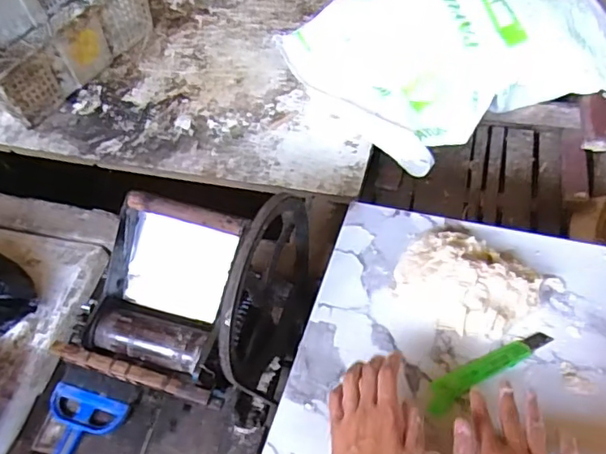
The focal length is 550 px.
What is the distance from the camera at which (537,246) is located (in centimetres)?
73.0

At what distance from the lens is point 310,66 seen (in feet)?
3.907

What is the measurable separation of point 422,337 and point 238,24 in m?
1.097

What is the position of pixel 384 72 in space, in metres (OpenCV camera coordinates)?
(0.170, -0.323, 1.138)

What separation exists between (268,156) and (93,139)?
1.385ft

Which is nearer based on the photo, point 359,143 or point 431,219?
point 431,219

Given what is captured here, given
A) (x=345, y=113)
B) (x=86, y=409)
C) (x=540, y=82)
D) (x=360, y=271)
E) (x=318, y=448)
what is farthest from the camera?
(x=345, y=113)

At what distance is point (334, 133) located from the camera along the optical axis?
1.201 meters

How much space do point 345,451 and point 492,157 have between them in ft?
3.239

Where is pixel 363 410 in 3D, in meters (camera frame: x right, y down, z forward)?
(0.062, 0.186, 0.553)

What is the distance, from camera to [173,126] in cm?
127.8

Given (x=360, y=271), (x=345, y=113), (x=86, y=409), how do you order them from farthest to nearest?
(x=345, y=113)
(x=86, y=409)
(x=360, y=271)

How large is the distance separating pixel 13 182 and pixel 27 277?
0.326 meters

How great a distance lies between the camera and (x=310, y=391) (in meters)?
0.660

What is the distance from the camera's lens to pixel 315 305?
2.387 ft

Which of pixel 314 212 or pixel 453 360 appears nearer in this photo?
pixel 453 360

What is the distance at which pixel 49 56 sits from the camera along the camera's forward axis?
1.264m

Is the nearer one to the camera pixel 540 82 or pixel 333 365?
pixel 333 365

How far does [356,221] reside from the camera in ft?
2.623

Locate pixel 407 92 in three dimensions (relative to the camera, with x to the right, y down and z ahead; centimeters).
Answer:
(21.8, -27.9, 113.2)

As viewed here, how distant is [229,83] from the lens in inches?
53.05

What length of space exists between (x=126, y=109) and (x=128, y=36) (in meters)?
0.238

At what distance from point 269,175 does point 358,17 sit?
0.379 m
